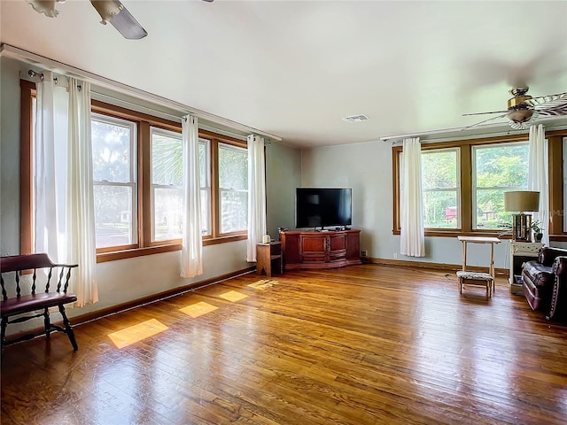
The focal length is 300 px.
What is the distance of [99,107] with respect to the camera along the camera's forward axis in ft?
11.0

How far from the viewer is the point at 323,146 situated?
22.9 feet

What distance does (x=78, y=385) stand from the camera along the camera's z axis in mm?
2068

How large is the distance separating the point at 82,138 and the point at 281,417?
3.11 meters

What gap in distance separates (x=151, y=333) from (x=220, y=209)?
2459mm

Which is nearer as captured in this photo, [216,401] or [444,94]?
[216,401]

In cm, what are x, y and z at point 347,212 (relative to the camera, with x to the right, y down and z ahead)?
(137, 1, 639)

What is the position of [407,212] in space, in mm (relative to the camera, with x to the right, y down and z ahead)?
(2393, -9, 5809)

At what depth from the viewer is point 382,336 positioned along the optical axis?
111 inches

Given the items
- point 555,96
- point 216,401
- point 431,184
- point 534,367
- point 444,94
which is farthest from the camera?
point 431,184

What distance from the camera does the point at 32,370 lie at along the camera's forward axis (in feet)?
7.42

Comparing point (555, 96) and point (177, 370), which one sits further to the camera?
point (555, 96)

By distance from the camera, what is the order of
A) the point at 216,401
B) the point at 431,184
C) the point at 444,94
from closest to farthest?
1. the point at 216,401
2. the point at 444,94
3. the point at 431,184

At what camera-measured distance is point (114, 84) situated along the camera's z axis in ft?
10.6

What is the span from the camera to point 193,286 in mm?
4484

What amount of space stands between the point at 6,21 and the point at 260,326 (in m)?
3.22

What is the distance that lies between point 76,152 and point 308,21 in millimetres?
2528

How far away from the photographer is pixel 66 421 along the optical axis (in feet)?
5.65

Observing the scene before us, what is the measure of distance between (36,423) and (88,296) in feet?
5.03

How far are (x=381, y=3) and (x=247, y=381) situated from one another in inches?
107

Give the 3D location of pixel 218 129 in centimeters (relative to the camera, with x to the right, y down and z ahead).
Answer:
(-107, -137, 495)

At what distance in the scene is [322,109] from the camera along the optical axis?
4.23m

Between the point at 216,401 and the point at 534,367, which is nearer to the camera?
the point at 216,401
